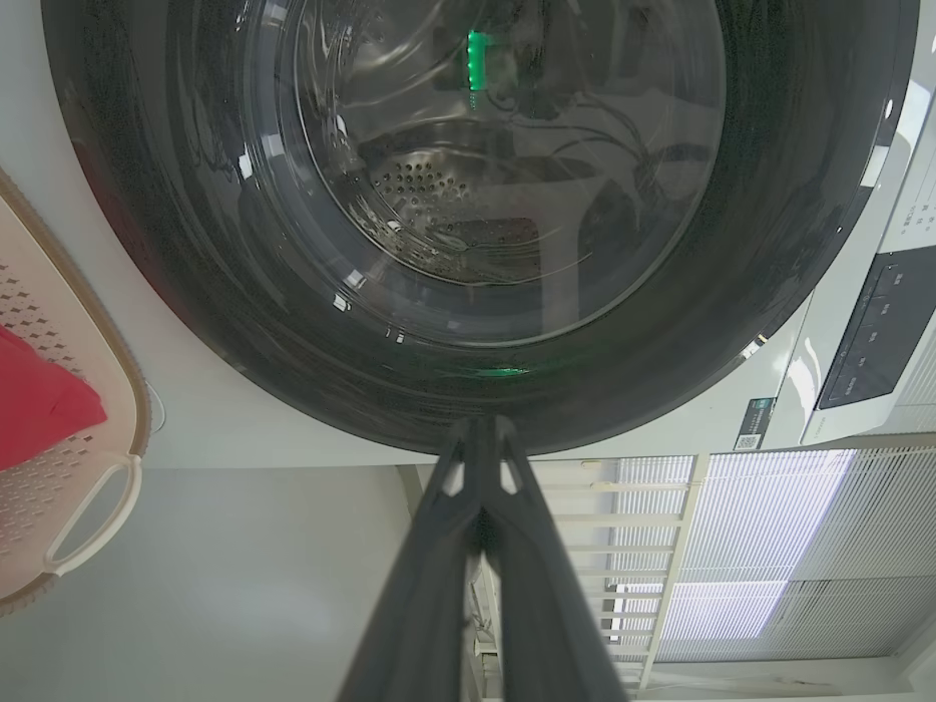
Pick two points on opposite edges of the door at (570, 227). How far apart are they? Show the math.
Real size ≈ 48.0 cm
Endpoints: (112, 227), (841, 227)
Size in pixels = 841 − 112 = 729 px
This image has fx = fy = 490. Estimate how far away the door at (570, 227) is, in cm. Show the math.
Depth = focal length × real size ÷ size in pixels = 490 × 48.0 ÷ 729 = 32.3 cm
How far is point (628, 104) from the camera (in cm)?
30.9
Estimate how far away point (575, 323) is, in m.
0.381
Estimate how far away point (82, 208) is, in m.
0.349
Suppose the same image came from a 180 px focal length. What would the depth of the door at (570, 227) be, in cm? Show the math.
Depth = focal length × real size ÷ size in pixels = 180 × 48.0 ÷ 729 = 11.9 cm
